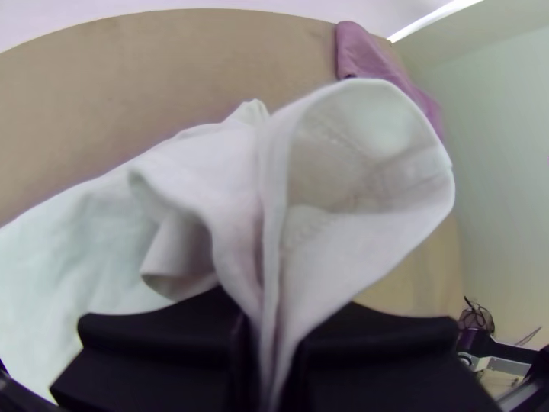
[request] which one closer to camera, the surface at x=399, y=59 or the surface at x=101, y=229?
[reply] the surface at x=101, y=229
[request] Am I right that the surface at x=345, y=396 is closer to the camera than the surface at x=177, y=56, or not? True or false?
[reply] true
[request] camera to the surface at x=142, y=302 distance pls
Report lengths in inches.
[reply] around 7.1 inches
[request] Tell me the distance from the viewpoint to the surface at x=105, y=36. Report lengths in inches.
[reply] around 7.2 inches
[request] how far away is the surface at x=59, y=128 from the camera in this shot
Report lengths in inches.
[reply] around 6.3 inches
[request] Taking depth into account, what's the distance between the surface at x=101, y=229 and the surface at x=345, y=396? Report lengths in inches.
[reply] around 8.0 inches
